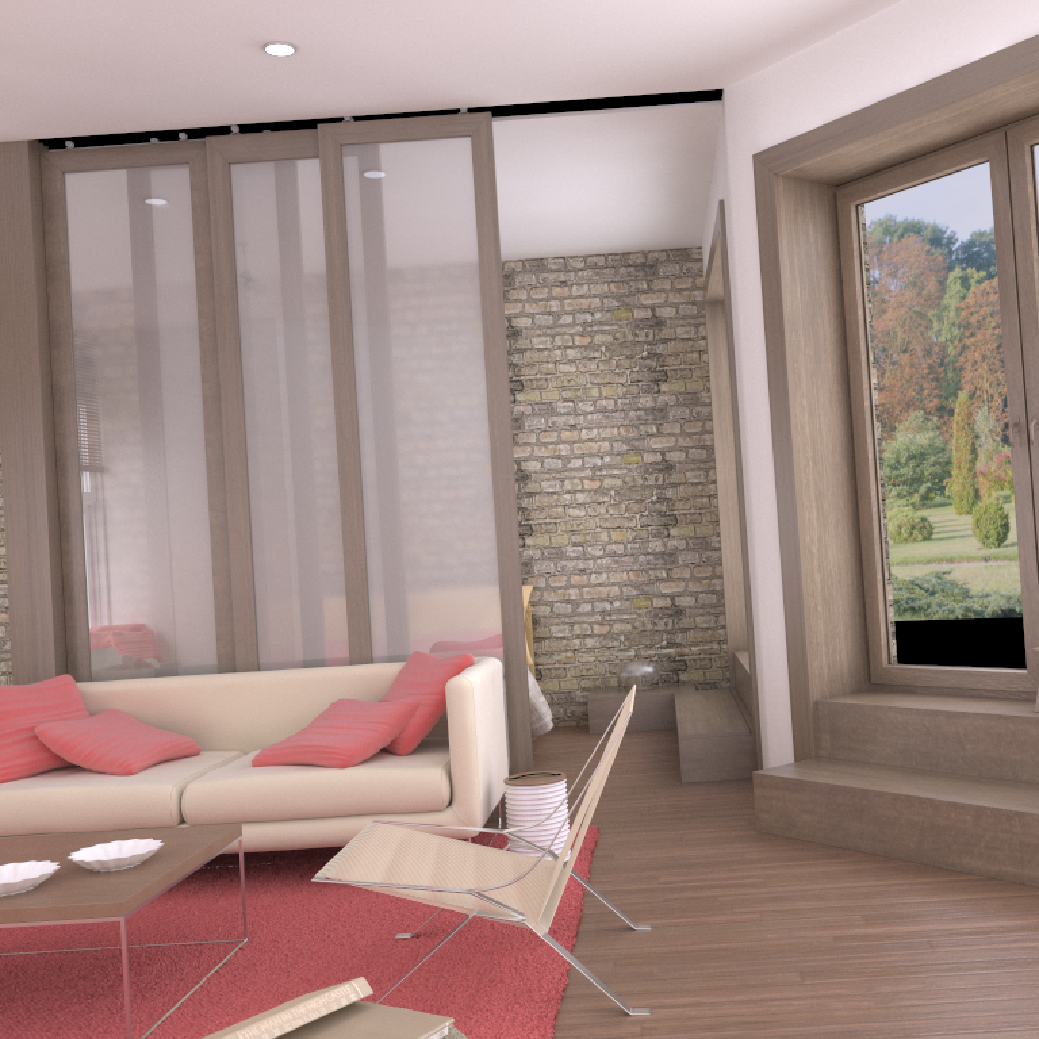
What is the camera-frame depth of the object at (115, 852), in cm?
337.4
